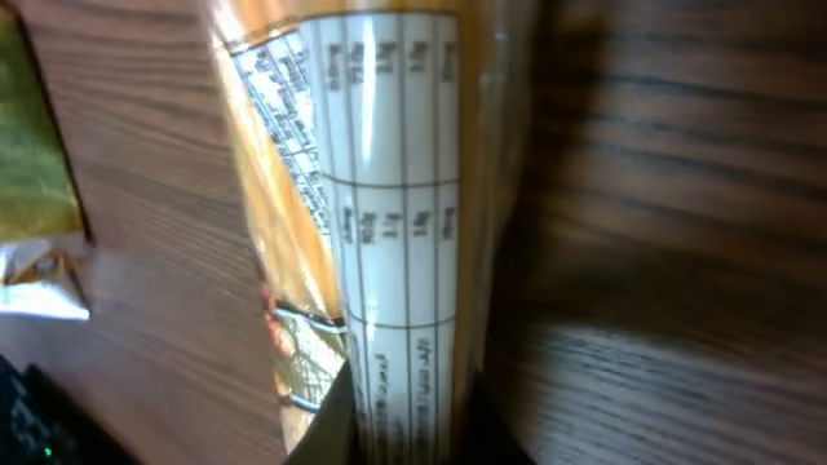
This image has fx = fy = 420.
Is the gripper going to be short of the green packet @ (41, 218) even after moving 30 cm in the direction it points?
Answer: nope
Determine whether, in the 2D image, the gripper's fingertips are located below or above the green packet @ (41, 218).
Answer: below
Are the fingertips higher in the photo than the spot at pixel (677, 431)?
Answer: yep
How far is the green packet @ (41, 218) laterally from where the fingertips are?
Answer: left: 19.4 cm
